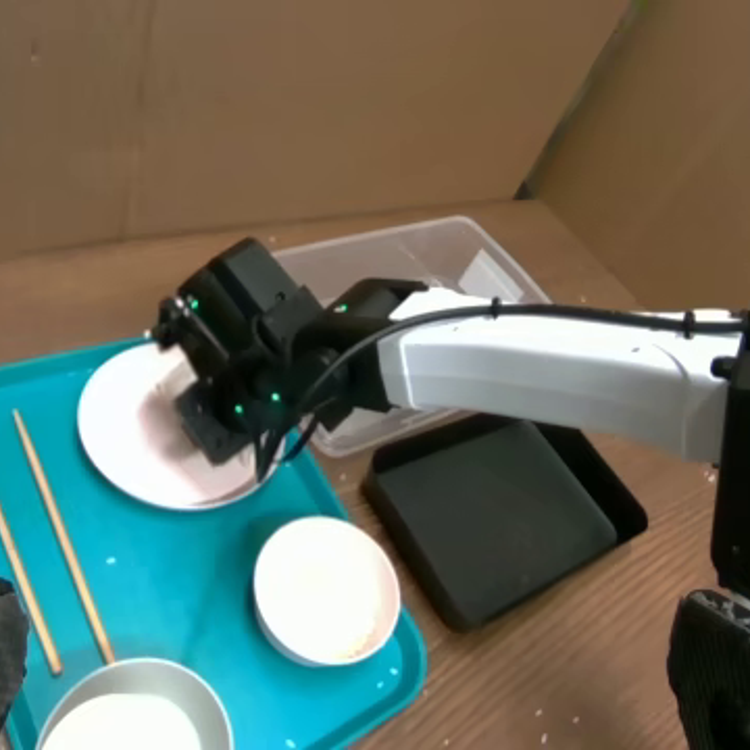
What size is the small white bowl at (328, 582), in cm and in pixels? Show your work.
Actual span ~ 11.5 cm
Opposite edges: (328, 517), (328, 665)
Span in pixels = 665 - 517 = 148 px
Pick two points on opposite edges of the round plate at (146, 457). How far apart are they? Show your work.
Actual span ~ 16.8 cm
Opposite edges: (105, 362), (210, 508)
Span in pixels = sqrt((210 - 105)**2 + (508 - 362)**2) = 180 px
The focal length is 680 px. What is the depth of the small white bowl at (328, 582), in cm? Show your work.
Depth = focal length * actual span / span in pixels = 680 * 11.5 / 148 = 52.8 cm
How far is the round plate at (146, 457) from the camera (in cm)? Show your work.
Depth = focal length * actual span / span in pixels = 680 * 16.8 / 180 = 63.5 cm
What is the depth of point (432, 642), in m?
0.583
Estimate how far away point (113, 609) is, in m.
0.512
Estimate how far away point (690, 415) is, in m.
0.317
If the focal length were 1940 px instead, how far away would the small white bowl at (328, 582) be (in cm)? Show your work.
Depth = focal length * actual span / span in pixels = 1940 * 11.5 / 148 = 150.7 cm
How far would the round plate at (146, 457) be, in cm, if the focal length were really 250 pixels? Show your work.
Depth = focal length * actual span / span in pixels = 250 * 16.8 / 180 = 23.3 cm
